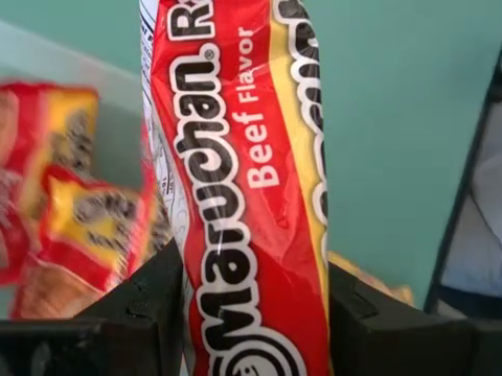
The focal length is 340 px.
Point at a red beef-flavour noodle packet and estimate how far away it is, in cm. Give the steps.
Position in the image: (241, 178)
Endpoints: (162, 189), (327, 185)
Size in pixels = √((327 - 162)² + (189 - 185)²) = 165 px
Real size ≈ 3.5 cm
Depth = focal length · real size / size in pixels = 340 · 3.5 / 165 = 7.2 cm
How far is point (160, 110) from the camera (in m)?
0.074
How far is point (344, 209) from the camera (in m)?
0.313
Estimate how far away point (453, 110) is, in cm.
34.1
